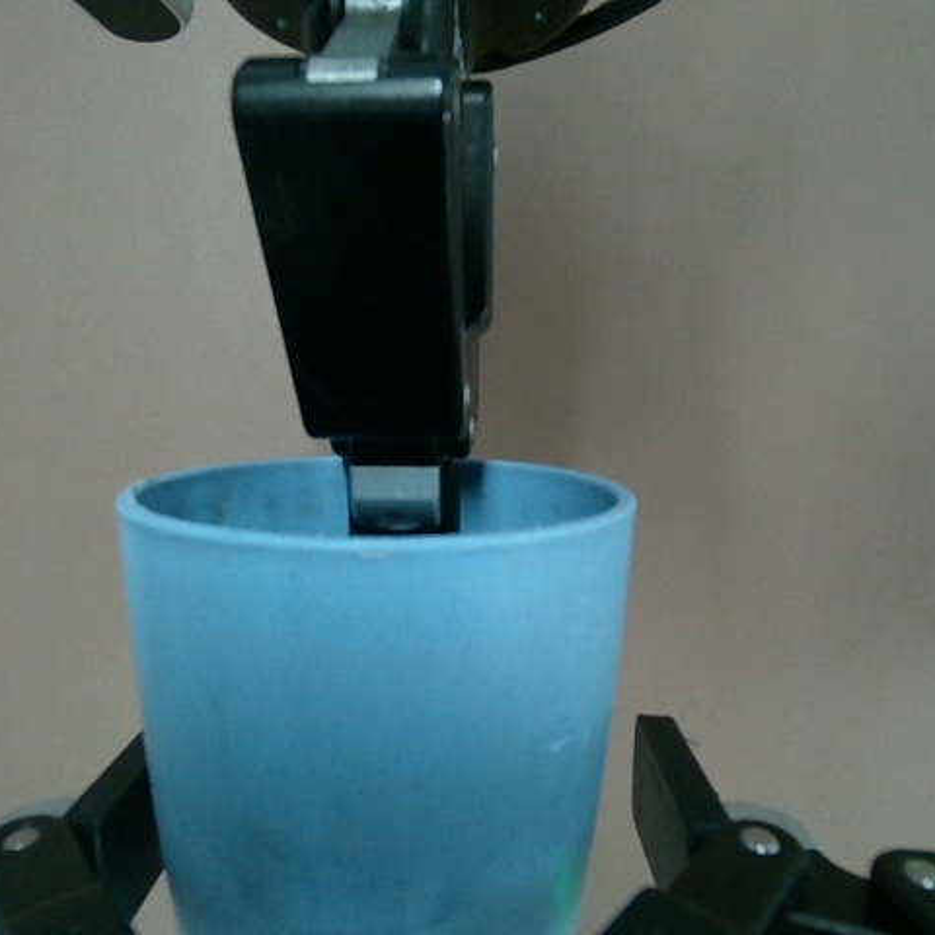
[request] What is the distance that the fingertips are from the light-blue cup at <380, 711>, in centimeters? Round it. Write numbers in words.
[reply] seven centimetres
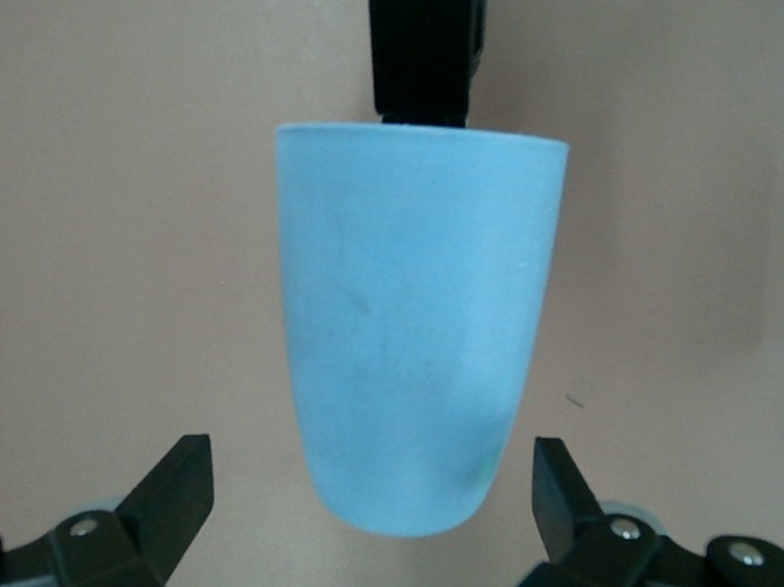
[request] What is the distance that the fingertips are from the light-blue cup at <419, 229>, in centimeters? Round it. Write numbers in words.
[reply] eight centimetres
